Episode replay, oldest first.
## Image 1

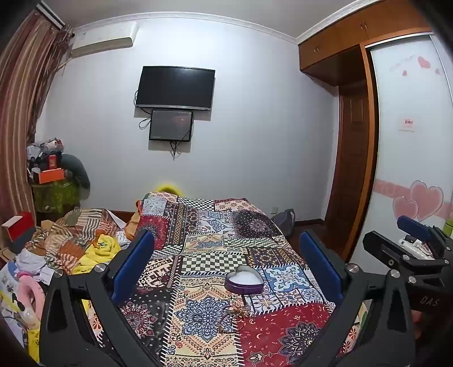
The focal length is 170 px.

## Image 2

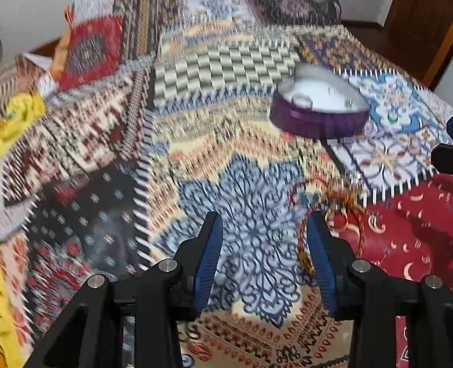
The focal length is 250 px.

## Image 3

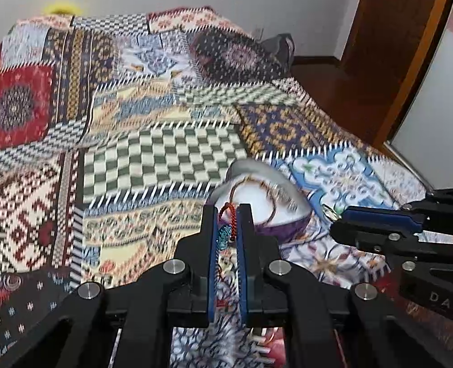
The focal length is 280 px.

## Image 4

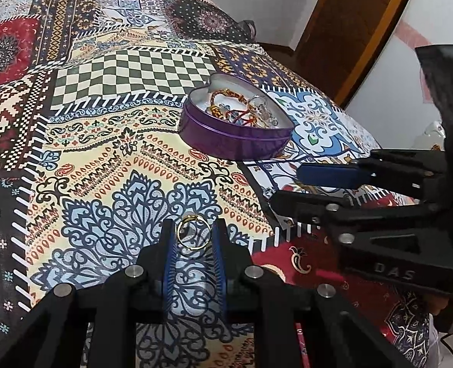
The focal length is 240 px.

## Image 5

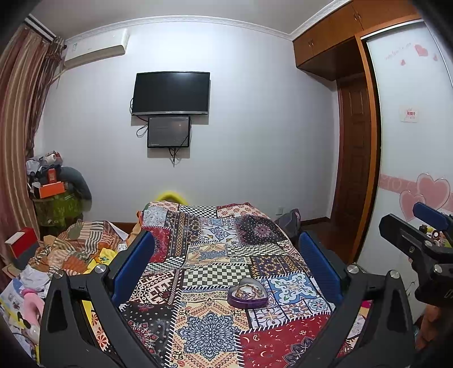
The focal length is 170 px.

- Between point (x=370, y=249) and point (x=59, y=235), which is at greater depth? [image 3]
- Point (x=59, y=235) is more distant.
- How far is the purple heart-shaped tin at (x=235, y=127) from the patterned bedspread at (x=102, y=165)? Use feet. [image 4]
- Around 0.3ft, point to point.
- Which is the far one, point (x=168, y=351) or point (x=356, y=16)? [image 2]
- Point (x=356, y=16) sits farther back.
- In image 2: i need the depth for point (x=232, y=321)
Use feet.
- I'd say 0.5ft.
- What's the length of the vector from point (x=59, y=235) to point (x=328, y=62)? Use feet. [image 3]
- Somewhere around 7.9ft.
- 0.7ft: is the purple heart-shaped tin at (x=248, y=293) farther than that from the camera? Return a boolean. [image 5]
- True
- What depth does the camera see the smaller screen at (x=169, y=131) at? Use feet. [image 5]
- About 4.8ft from the camera.
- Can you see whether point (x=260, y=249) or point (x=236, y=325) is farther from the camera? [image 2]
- That would be point (x=260, y=249).
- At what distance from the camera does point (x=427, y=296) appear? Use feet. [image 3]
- I'd estimate 0.3ft.
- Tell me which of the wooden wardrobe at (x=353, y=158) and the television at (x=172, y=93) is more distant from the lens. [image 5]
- Farther: the wooden wardrobe
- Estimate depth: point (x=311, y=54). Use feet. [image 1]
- Maybe 4.8ft.
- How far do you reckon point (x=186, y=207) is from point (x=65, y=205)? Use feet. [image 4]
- Looks like 0.3ft.
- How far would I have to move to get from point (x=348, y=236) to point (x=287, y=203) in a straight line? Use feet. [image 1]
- Close to 3.1ft.
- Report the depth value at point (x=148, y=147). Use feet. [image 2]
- About 0.8ft from the camera.
